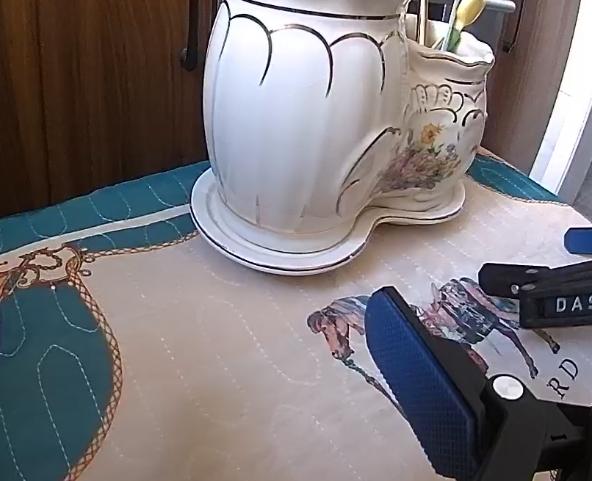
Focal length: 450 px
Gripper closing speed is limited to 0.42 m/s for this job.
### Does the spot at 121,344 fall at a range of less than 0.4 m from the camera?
Yes.

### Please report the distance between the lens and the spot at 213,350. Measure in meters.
0.194 m.

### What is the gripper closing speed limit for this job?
The gripper closing speed limit is 0.42 m/s.

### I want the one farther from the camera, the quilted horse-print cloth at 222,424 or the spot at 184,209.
The spot at 184,209.

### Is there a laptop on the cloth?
No, there is no laptop on the cloth.

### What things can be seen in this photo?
A white ceramic double container on a saucer-like base, a quilted cloth with a horse print, dark wooden panels behind, and black and blue gripper parts.

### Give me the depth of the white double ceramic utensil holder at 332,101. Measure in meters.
0.162 m.

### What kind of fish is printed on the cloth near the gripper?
The animal printed on the cloth there is a horse, not a fish.

